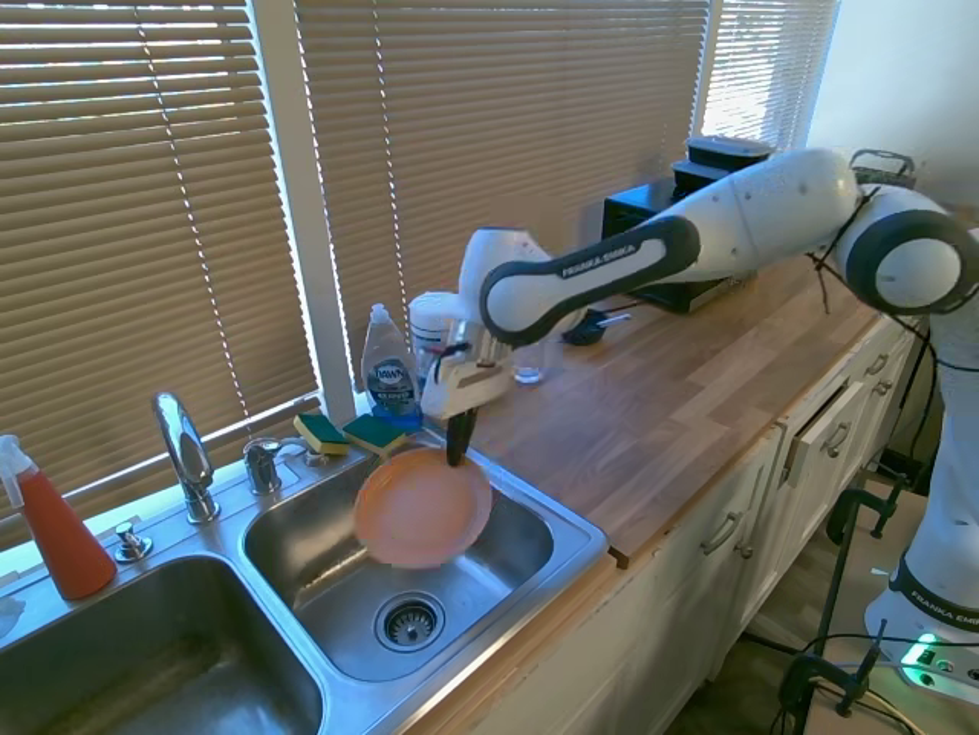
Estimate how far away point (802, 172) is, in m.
0.644
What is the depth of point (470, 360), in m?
0.844
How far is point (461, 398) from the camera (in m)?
0.848
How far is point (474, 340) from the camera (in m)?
0.839
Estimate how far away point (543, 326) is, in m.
0.716
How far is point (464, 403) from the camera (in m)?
0.861
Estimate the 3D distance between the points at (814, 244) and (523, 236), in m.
0.346
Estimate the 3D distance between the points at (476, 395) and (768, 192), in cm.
45.3
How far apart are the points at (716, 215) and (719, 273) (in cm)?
6.9
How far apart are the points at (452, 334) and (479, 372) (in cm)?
6.9
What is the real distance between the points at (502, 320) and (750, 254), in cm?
28.5
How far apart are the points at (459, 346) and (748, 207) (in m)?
0.389
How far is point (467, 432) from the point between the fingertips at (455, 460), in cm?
5.1
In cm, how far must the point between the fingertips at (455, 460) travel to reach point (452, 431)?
5.3
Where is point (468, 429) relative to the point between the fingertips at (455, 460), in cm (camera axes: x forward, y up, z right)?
-1.7, 4.8, 2.1
